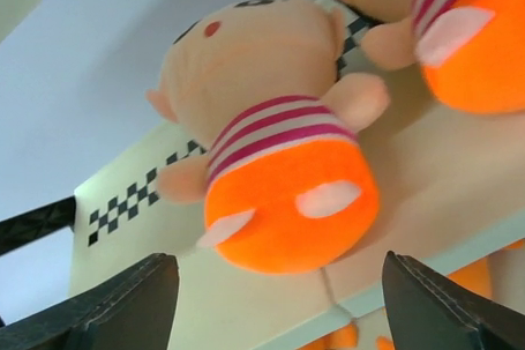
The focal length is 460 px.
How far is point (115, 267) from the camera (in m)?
0.356
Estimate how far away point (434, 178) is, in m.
0.227
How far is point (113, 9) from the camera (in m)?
0.434
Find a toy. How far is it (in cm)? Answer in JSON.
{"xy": [284, 179], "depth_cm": 19.2}
